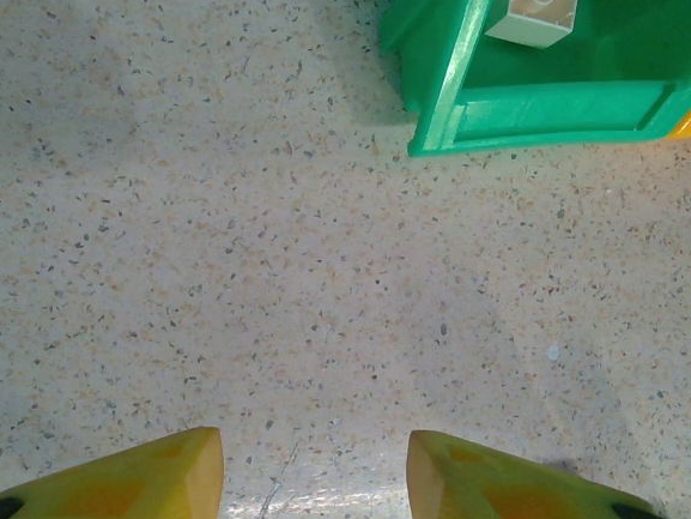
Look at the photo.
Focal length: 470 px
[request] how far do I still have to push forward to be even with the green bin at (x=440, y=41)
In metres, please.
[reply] 0.115 m.
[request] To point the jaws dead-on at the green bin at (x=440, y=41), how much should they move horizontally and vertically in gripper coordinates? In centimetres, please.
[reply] Right by 4.3 cm / up by 7.5 cm.
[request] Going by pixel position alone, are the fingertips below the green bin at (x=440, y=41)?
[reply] Yes.
